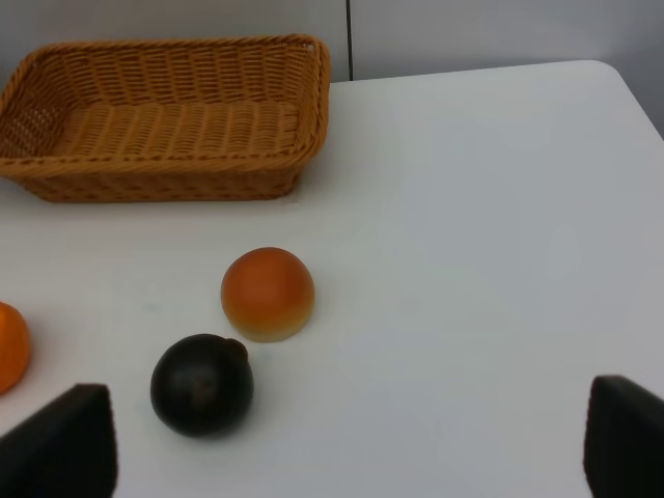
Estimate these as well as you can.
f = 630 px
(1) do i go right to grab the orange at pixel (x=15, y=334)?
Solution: no
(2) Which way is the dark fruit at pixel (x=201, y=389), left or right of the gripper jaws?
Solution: left
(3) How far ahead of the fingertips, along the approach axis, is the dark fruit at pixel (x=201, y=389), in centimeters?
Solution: 21.3 cm
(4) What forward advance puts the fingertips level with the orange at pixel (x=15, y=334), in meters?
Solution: 0.273 m
